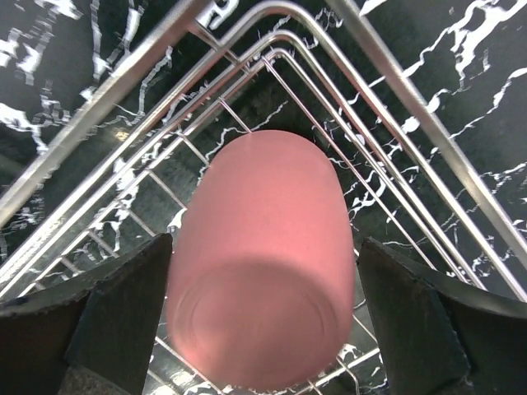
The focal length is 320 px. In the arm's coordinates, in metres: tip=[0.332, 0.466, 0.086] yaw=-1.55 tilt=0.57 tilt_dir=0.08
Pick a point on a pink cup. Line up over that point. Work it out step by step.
Pink cup: at (263, 313)
Spot straight below the gripper: (262, 242)
Error right in the image ≈ 0.003 m
Error up in the image ≈ 0.009 m (measured parallel to the ground, though from here the point appears below the landing spot)
Image right, in the arm's axes = (cos(yaw), sin(yaw)) = (cos(-1.55), sin(-1.55)) = (0.021, -1.000)
Image up, in the arm's axes = (-sin(yaw), cos(yaw)) = (1.000, 0.021)
Move = error right × image right + error up × image up = 0.003 × (0.021, -1.000) + 0.009 × (1.000, 0.021) = (0.009, -0.003) m
Goal = tip + move = (0.332, 0.466) + (0.009, -0.003) = (0.341, 0.463) m
Distance to move = √(0.009² + (-0.003)²) = 0.009 m
Lined up already (within 0.02 m)? 0.009 < 0.02, so yes
